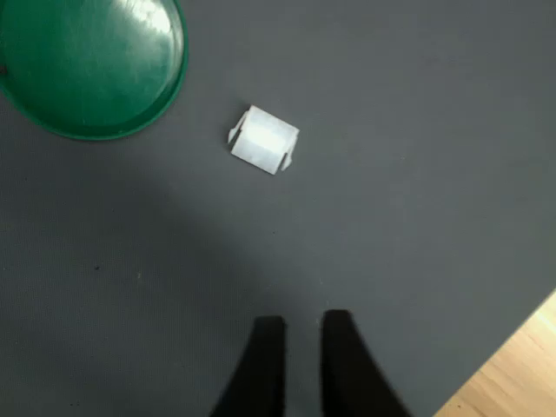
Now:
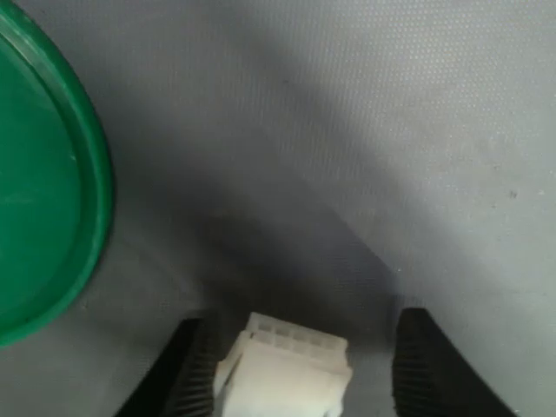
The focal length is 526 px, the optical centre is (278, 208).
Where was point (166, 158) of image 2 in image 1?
[211, 32]
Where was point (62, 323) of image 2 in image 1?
[162, 129]
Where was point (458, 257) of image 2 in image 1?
[351, 72]
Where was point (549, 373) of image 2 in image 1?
[408, 135]
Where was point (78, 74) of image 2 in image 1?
out of view
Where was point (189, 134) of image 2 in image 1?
[221, 19]
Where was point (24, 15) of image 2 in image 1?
out of view
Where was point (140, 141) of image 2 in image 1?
[199, 24]
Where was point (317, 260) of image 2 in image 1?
[285, 80]
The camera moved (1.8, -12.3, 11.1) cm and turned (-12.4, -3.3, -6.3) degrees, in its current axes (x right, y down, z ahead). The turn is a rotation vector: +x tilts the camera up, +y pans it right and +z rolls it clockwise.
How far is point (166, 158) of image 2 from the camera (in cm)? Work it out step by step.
In image 1: (211, 32)
Lens distortion: small
Corrected for the turn = (211, 32) rotated by (12.4, 3.3, 6.3) degrees = (265, -111)
Parallax in y = -111 - 158 = -269 px
Pixels from centre = -111 - 208 = -319 px
Depth = (focal length * move down - pixels from centre * move ahead) / parallax = (526 * (-12.3) - (-319) * 11.1) / (-269) = (-6469.8 - (-3540.9)) / (-269) = -2928.9 / (-269) = 10.9 cm
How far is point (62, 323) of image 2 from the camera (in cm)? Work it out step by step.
In image 1: (162, 129)
Lens distortion: small
Corrected for the turn = (162, 129) rotated by (12.4, 3.3, 6.3) degrees = (204, -3)
Parallax in y = -3 - 323 = -326 px
Pixels from centre = -3 - 208 = -211 px
Depth = (focal length * move down - pixels from centre * move ahead) / parallax = (526 * (-12.3) - (-211) * 11.1) / (-326) = (-6469.8 - (-2342.1)) / (-326) = -4127.7 / (-326) = 12.7 cm
